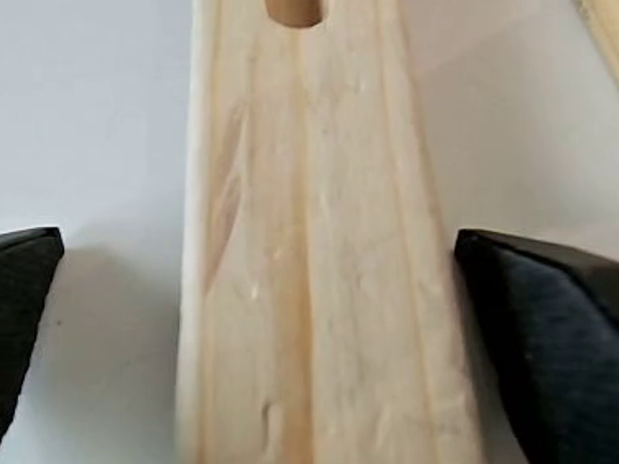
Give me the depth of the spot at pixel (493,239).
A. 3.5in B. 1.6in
A
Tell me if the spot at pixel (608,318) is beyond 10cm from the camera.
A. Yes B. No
B
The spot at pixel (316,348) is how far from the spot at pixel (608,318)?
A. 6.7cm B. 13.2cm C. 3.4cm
C
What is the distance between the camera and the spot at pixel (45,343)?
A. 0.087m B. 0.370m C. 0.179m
A
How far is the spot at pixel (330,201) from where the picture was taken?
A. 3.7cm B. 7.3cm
B
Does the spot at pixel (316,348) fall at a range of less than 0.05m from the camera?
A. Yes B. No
B
